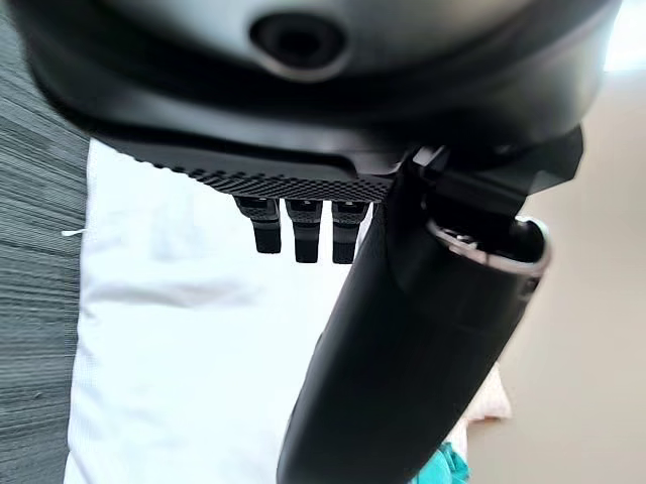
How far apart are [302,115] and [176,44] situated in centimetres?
2.4

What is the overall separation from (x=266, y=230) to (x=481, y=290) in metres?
0.131

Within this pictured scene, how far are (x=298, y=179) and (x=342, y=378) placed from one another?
2.27 inches

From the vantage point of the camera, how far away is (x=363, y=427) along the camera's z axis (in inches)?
3.42

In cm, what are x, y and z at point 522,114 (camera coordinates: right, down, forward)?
(3.9, -3.0, 6.5)

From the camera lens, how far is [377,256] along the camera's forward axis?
0.262ft

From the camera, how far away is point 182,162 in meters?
0.076

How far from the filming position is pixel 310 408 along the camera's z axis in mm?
97

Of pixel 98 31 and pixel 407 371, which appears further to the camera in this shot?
pixel 407 371

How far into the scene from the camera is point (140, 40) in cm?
5.1

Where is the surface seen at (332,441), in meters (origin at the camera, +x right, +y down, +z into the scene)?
(-0.002, 0.058, 0.094)

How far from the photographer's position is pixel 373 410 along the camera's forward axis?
0.275 ft

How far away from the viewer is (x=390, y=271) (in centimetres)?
7.4

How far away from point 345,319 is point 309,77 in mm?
56

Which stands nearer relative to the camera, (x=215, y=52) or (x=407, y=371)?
(x=215, y=52)

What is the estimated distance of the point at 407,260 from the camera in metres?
0.071

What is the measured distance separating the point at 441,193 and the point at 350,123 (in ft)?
0.116

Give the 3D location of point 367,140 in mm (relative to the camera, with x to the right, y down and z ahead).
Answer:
(7, -25, 68)

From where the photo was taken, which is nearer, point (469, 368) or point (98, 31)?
point (98, 31)

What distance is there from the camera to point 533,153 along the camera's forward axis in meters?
0.078

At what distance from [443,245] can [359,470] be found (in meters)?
0.077
